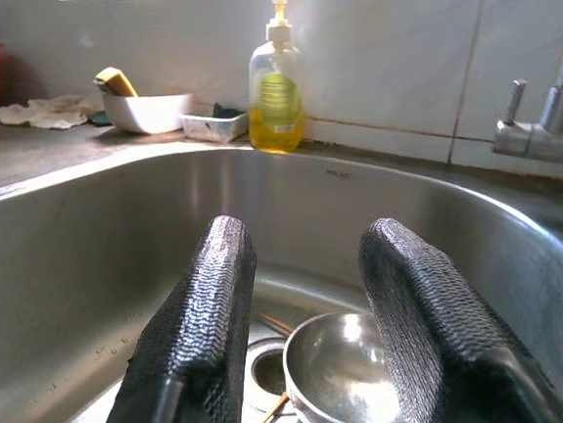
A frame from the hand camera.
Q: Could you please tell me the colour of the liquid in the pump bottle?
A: Yellow
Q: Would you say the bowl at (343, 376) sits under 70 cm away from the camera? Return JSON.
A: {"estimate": true}
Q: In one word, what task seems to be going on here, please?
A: Dishwashing
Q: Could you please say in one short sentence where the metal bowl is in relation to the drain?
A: The metal bowl is next to the drain in the sink.
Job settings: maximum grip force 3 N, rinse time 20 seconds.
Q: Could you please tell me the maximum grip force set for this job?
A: 3 N
